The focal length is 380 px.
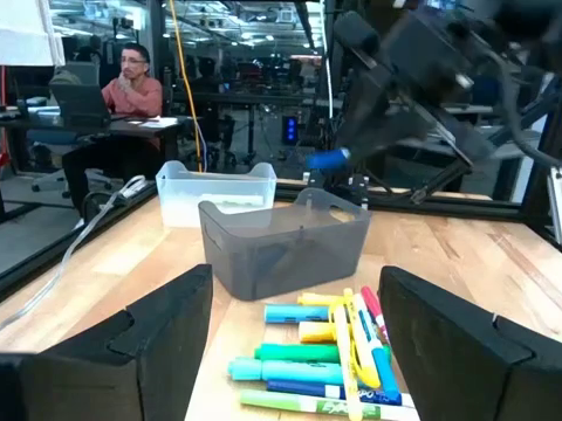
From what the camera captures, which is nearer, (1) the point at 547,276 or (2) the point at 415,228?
(1) the point at 547,276

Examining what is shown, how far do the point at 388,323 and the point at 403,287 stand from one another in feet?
0.04

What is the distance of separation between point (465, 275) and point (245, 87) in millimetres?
3425

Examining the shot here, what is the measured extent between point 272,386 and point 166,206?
1.261 feet

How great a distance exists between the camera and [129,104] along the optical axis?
2.40 meters

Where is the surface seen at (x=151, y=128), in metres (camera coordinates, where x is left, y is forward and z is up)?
(0.686, 1.976, 0.436)

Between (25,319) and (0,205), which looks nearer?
(25,319)

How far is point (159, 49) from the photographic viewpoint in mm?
3418

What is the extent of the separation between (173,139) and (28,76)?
7.037 ft

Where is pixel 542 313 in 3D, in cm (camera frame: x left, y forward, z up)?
(-29.9, 44.5, -11.9)

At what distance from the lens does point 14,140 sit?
338.4 centimetres

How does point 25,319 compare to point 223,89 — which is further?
point 223,89

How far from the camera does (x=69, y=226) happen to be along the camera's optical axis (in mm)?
2644

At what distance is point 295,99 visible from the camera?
3.46 metres

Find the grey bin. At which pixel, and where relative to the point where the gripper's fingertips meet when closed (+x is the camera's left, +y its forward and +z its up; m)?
(288,239), offset (-0.003, 0.306, -0.011)

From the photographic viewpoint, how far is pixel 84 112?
219.2cm

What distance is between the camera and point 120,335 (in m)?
0.06

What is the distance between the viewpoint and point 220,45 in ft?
12.27
